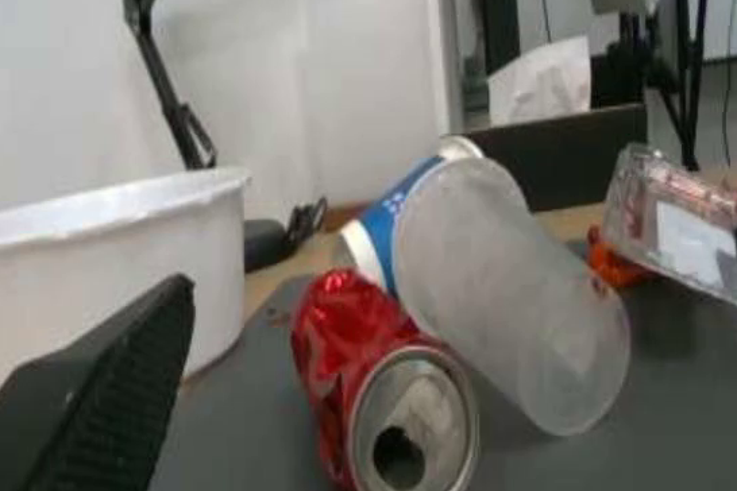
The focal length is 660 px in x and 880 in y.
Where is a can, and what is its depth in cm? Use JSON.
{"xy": [390, 393], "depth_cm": 24.8}
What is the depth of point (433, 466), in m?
0.253
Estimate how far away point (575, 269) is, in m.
0.291
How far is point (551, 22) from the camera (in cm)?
261.0
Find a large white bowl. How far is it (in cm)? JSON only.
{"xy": [12, 281], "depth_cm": 36.3}
